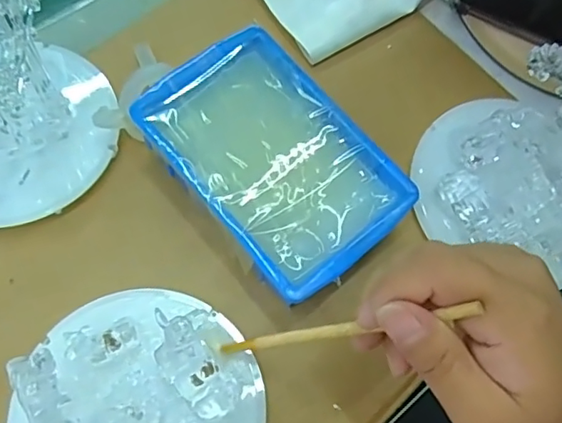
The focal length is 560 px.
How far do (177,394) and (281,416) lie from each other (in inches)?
2.32

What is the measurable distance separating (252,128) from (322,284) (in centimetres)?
9.5

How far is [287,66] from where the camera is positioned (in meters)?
0.33

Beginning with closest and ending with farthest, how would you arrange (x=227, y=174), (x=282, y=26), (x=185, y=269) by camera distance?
(x=227, y=174) → (x=185, y=269) → (x=282, y=26)

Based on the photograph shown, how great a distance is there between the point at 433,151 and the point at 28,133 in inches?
9.88

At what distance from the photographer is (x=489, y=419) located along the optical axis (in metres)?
0.20

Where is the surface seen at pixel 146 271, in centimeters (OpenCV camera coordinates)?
(-8.1, 3.6, 33.6)

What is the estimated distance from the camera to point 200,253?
0.34 metres

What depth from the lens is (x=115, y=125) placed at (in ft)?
1.14

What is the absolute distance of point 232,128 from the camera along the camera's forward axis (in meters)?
0.31

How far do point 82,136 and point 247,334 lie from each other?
0.513 feet

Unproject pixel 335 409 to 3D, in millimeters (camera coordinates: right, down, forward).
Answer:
(30, 110, 311)

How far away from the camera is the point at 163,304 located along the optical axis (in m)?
0.31

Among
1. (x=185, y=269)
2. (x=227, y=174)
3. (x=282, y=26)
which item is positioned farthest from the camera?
(x=282, y=26)

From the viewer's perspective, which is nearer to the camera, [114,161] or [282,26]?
[114,161]

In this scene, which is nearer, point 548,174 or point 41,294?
point 41,294

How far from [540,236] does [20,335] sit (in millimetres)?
313

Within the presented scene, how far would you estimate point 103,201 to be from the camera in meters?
0.34

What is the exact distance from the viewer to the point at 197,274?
0.34m

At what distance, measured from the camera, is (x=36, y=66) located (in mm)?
358

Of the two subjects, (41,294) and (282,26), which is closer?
(41,294)

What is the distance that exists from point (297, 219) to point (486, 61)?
204mm

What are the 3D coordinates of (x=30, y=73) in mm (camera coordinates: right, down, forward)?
(-159, -87, 354)
